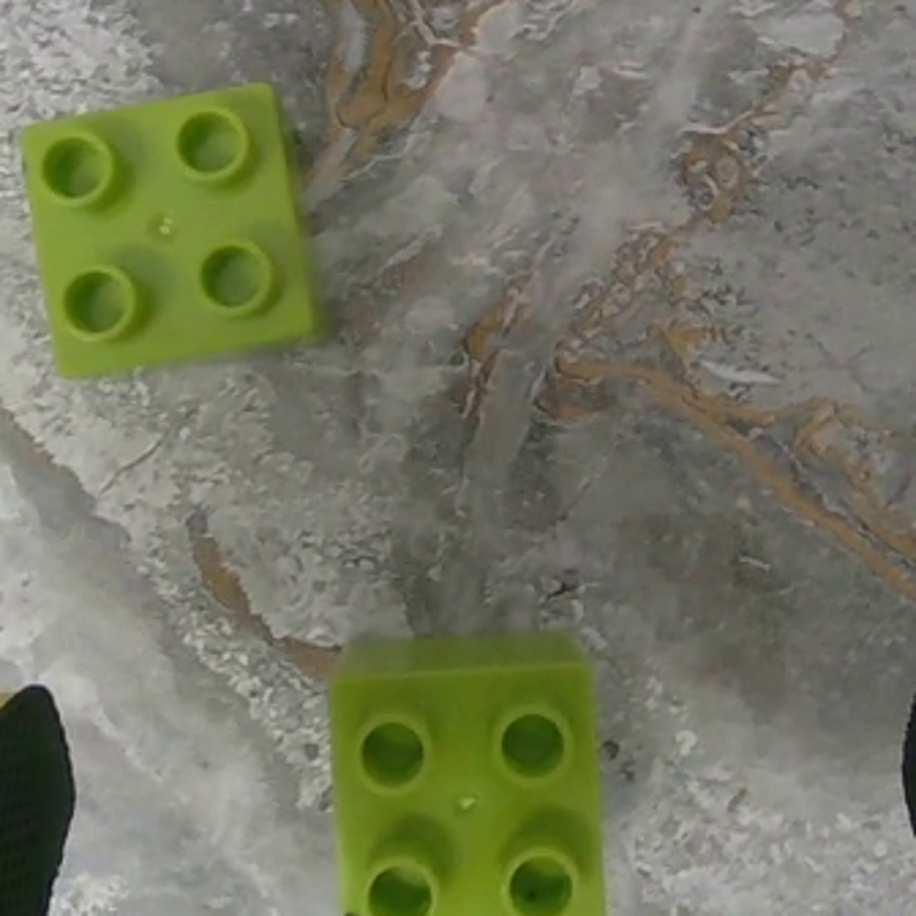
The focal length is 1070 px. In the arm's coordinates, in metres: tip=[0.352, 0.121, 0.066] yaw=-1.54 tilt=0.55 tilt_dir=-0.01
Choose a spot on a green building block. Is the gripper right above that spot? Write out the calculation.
Green building block: pixel (464, 778)
Spot straight below the gripper: (475, 659)
Gap right in the image ≈ -0.001 m
Gap up in the image ≈ -0.013 m
Image right, in the arm's axes = (cos(yaw), sin(yaw)) = (cos(-1.54), sin(-1.54)) = (0.031, -1.000)
Image up, in the arm's axes = (-sin(yaw), cos(yaw)) = (1.000, 0.031)
Move = gap right × image right + gap up × image up = -0.001 × (0.031, -1.000) + (-0.013) × (1.000, 0.031) = (-0.013, 0.001) m
New position = tip + move = (0.352, 0.121) + (-0.013, 0.001) = (0.339, 0.122) m
Length of the move = √((-0.013)² + 0.001²) = 0.013 m
Lined up (within 0.02 m)? 0.013 < 0.02, so yes
